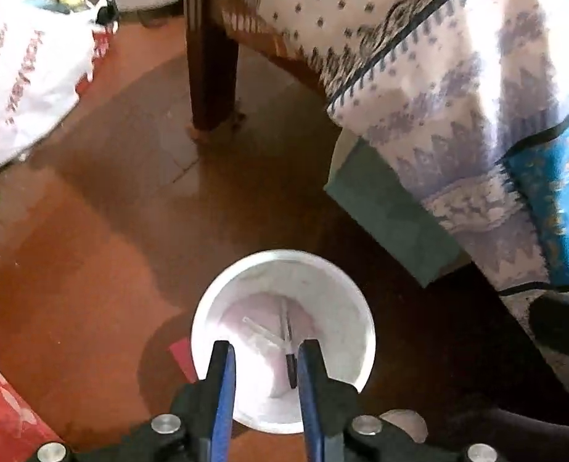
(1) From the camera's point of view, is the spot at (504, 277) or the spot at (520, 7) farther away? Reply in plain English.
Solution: The farther one is the spot at (504, 277).
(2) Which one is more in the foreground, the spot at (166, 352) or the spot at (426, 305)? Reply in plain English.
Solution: Should be the spot at (166, 352).
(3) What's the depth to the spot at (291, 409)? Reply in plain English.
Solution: I'd say 41.2cm.
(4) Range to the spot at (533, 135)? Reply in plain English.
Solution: About 20.7cm from the camera.
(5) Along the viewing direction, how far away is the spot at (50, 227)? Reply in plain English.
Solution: Its depth is about 53.9cm.
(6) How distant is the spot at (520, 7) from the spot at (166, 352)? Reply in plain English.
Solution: About 56.4cm.
